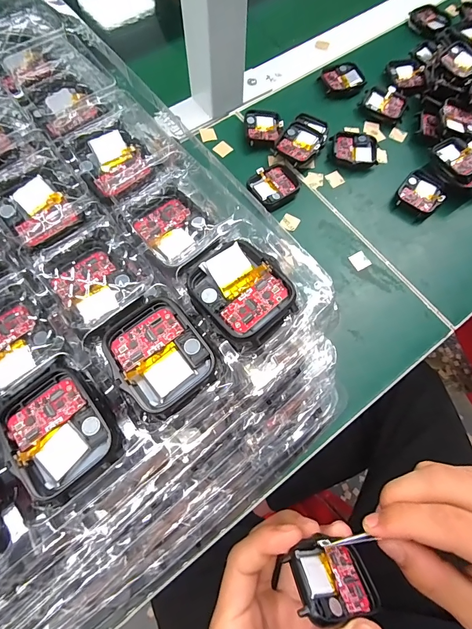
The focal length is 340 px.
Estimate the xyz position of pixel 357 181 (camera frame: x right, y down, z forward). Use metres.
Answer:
(0.119, -0.131, 0.330)

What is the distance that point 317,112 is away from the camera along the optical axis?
0.355 m

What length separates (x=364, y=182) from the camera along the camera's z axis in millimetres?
331

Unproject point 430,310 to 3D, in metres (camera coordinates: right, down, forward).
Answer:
(0.164, -0.003, 0.283)

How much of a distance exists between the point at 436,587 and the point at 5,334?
0.256 meters

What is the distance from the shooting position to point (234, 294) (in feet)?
0.503

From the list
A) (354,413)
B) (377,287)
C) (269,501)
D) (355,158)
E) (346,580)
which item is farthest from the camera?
(269,501)

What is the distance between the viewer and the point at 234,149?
0.336 m

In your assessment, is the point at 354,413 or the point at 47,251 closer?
the point at 47,251

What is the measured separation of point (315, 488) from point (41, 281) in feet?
2.183

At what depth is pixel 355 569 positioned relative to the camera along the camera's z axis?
183 millimetres

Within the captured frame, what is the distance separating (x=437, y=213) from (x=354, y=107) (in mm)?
149

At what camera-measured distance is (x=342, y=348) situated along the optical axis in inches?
10.58

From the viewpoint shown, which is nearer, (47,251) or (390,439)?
(47,251)

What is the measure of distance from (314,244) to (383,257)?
0.203ft

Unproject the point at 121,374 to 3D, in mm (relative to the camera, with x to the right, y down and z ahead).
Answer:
(-48, 25, 139)

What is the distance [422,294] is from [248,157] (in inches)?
8.14

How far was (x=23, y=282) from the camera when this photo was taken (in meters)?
0.162

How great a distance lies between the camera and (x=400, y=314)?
11.15 inches

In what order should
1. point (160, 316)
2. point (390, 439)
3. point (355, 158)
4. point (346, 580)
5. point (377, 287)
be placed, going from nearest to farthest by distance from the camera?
point (160, 316), point (346, 580), point (377, 287), point (355, 158), point (390, 439)

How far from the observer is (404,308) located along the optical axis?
28.5cm
